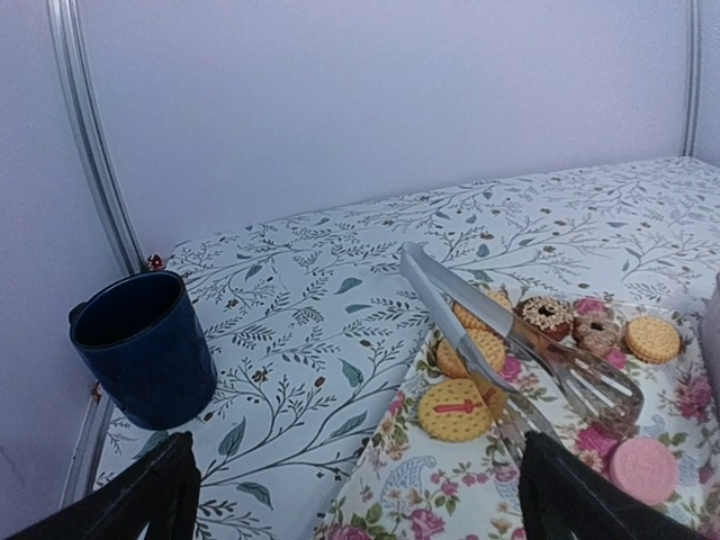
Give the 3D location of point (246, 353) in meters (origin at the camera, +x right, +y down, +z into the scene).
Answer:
(-0.090, 0.073, 0.301)

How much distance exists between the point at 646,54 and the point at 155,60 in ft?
2.91

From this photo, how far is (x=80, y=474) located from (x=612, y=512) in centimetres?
32.3

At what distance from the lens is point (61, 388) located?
0.878 feet

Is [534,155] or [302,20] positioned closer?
[302,20]

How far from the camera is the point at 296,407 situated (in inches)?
9.70

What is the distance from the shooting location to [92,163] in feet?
1.34

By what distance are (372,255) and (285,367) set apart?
17.5cm

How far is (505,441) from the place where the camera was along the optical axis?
199 mm

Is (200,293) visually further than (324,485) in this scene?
Yes

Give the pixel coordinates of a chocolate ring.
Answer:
(546, 316)

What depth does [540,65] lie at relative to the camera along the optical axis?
52.6 cm

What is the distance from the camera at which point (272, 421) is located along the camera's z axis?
238mm

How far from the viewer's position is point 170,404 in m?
0.22

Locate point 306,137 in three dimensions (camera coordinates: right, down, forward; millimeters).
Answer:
(-69, -173, 501)

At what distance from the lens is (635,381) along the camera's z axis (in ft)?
0.69

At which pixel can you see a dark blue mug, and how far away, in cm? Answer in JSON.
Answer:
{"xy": [141, 350], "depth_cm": 19.6}

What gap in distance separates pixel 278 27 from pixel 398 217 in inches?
11.74

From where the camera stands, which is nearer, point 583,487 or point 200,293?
point 583,487
